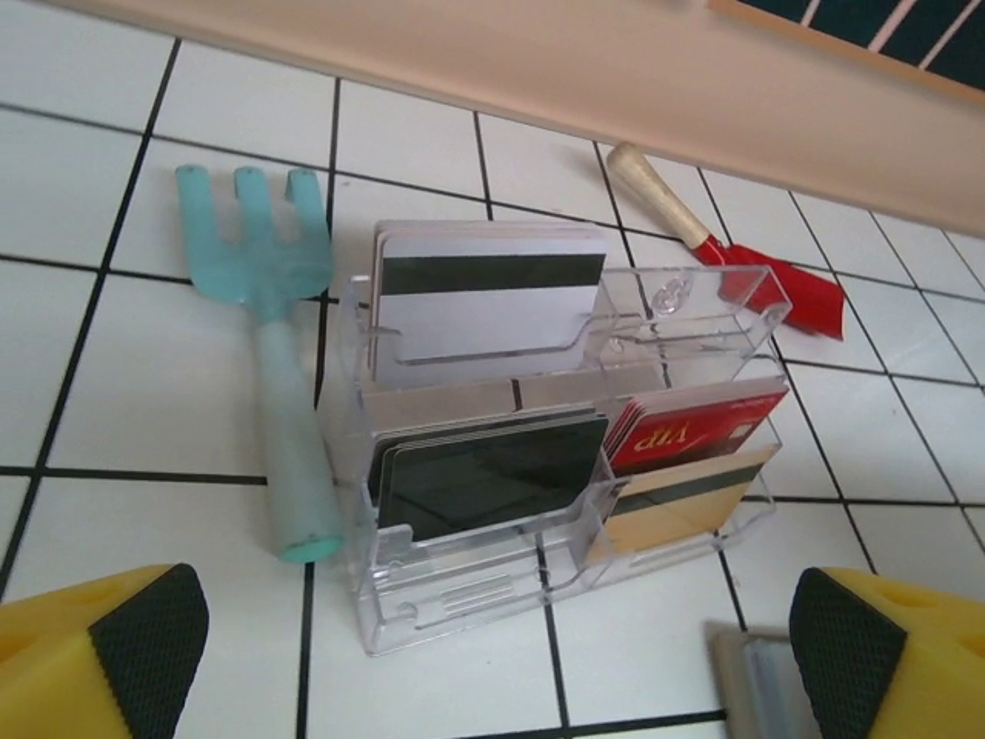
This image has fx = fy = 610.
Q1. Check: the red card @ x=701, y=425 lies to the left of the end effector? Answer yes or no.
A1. no

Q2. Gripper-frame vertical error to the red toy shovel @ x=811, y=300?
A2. 3.0 in down.

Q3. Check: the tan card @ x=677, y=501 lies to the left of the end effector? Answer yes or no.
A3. no

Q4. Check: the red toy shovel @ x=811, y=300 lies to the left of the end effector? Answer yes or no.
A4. no

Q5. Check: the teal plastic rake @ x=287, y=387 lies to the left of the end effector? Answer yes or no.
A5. yes

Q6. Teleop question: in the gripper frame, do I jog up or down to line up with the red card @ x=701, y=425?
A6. Down.

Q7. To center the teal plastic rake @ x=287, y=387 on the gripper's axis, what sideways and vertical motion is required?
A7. 3.4 in left, then 1.8 in down.

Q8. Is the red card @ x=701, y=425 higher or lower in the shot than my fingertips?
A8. Higher.

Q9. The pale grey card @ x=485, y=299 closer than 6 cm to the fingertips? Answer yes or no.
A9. no

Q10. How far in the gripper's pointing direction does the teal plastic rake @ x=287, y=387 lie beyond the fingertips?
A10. Roughly 6.2 in.

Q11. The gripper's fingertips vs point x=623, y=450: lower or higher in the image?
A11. Lower.

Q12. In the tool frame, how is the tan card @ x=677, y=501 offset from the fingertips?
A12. 3.2 in right, then 3.8 in down, then 5.7 in forward.

